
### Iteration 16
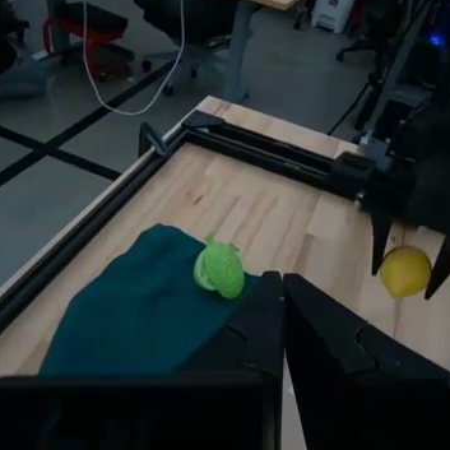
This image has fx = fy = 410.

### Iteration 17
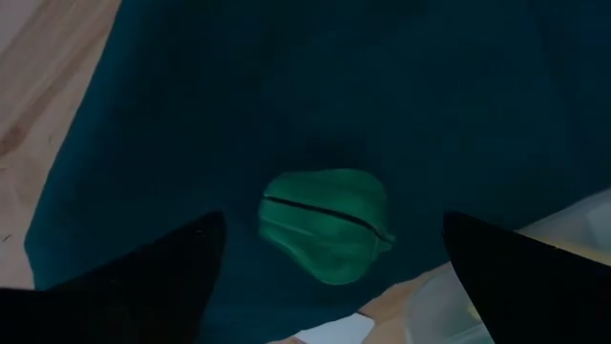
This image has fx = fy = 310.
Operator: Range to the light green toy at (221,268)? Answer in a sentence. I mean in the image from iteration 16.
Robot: The distance from the camera to the light green toy at (221,268) is 18.8 inches.
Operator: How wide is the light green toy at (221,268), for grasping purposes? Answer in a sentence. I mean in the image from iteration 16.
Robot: The real width of the light green toy at (221,268) is roughly 2.4 inches.
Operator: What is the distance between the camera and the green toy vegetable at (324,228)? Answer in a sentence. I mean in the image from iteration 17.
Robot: Seen from the camera, the green toy vegetable at (324,228) lies at a depth of 4.6 inches.
